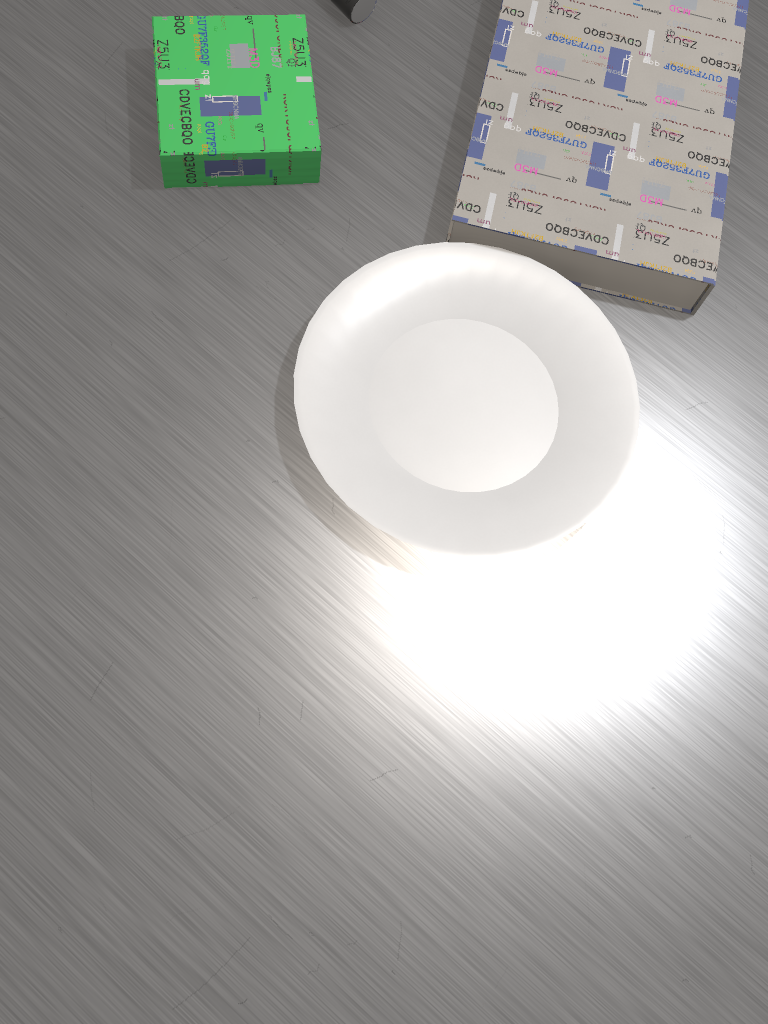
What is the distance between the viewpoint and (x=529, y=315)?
498mm

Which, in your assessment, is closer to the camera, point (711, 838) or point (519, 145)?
point (711, 838)

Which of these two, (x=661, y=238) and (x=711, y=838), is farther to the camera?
(x=661, y=238)

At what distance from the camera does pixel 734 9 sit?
555 millimetres

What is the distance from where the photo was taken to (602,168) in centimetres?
50.9

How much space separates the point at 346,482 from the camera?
17.83 inches

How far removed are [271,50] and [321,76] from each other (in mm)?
38

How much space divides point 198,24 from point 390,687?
1.103ft

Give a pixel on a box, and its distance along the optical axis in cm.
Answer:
(235, 101), 50.3 cm

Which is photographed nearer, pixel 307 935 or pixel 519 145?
pixel 307 935

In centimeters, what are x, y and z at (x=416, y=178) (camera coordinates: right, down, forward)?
(1.6, -16.8, 53.0)

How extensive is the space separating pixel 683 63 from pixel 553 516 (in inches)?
10.13

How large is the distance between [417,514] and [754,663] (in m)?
0.161

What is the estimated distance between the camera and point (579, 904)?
41.6 centimetres

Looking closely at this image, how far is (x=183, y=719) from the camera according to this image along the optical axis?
0.426 m

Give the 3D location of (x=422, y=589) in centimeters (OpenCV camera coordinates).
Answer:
(1.7, 3.4, 45.5)

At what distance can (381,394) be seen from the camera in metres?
0.481

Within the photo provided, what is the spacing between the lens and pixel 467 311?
49.9 centimetres
